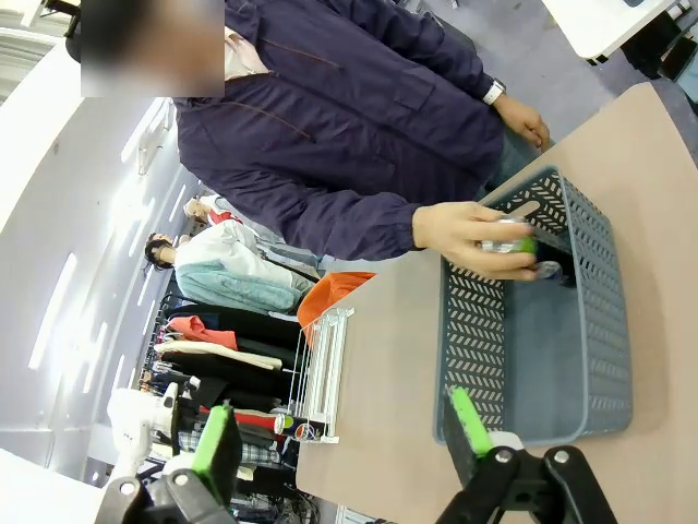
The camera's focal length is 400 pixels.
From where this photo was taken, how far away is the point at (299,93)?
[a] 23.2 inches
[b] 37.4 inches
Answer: a
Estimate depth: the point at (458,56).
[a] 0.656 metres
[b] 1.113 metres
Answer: a
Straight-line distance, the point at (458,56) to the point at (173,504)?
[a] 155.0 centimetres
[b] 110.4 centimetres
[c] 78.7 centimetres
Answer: c
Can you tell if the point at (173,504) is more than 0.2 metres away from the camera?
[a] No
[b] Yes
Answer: a
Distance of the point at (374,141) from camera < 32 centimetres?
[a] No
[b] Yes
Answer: a
